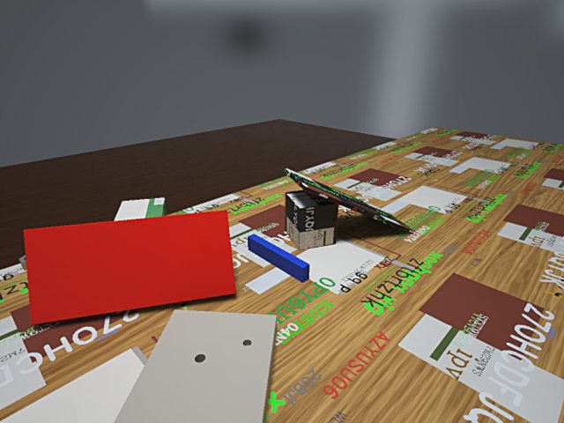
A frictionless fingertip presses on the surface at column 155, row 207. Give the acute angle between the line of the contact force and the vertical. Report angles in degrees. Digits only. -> 0
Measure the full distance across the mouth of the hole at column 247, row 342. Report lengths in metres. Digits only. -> 0.007
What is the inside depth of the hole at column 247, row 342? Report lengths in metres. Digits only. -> 0.006
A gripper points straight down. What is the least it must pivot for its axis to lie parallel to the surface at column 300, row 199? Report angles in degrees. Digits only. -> 89
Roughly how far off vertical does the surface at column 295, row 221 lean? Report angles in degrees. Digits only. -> 0
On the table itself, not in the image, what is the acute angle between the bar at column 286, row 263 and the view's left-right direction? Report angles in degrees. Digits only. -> 47
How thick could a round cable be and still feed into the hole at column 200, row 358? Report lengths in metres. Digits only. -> 0.008
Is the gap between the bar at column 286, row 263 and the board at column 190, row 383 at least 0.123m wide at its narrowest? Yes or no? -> no
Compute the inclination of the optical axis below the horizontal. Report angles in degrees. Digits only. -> 24
